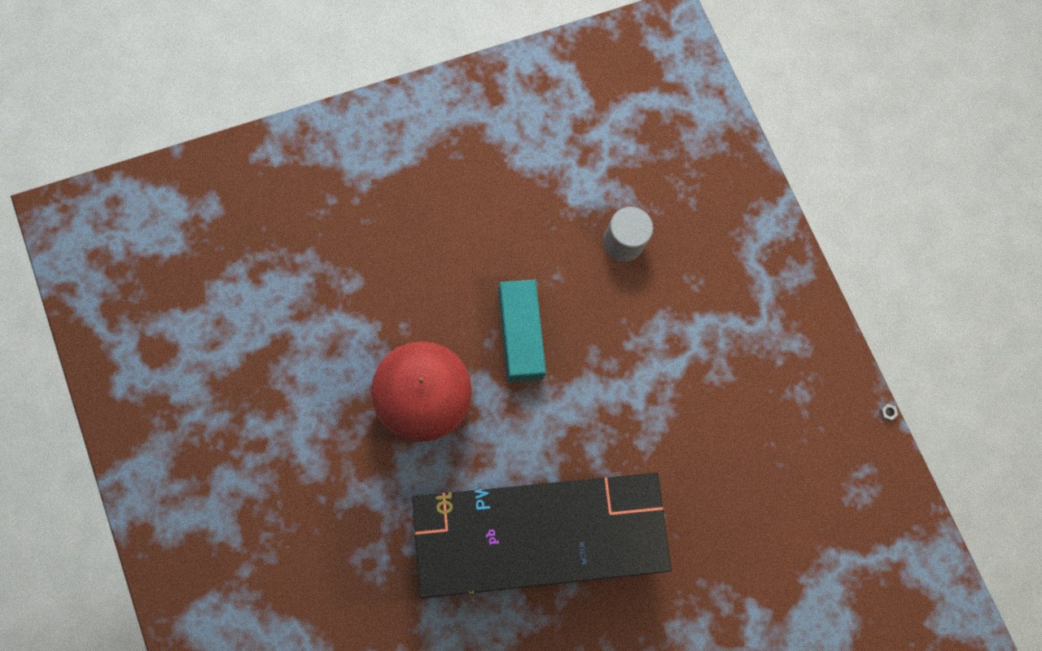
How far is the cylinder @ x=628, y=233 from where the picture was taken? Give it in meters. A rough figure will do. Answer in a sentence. The cylinder @ x=628, y=233 sits about 0.86 m away.
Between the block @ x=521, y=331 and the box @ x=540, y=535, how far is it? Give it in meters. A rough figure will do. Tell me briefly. roughly 0.18 m
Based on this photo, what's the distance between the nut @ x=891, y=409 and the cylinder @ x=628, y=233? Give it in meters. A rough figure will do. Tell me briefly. Best guess: 0.28 m.
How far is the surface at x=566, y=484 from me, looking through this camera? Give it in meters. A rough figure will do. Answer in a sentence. It's 0.77 m away.
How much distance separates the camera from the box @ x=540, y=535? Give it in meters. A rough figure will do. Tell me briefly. 0.76 m, roughly.
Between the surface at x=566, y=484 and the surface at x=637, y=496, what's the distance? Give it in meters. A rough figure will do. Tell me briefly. Somewhere around 0.06 m.
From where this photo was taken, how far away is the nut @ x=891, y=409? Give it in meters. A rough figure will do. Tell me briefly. About 0.88 m.
